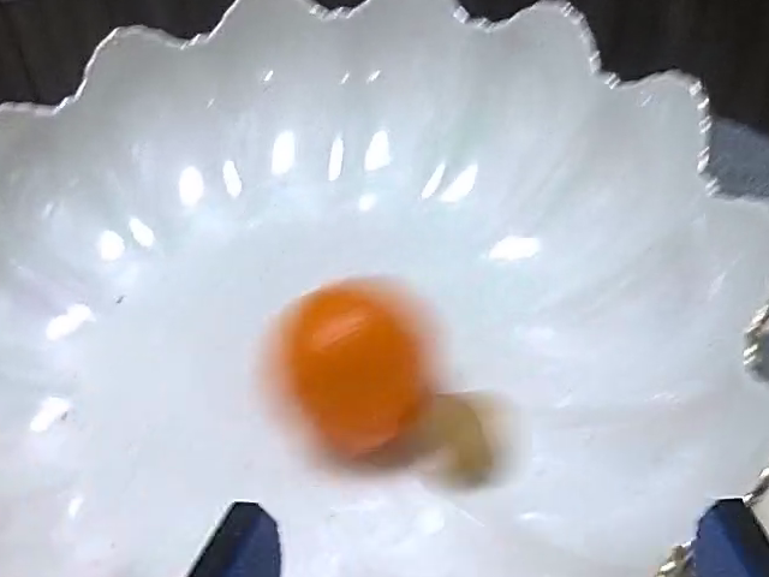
Of the small fruit near (x=351, y=352) and the white scalloped bowl, the shallower in depth is the small fruit.
The width across the small fruit near (x=351, y=352) works out to 4.1 cm.
The real-world distance between the white scalloped bowl near (x=84, y=315) and the small fruit near (x=351, y=352) is approximately 13.0 cm.
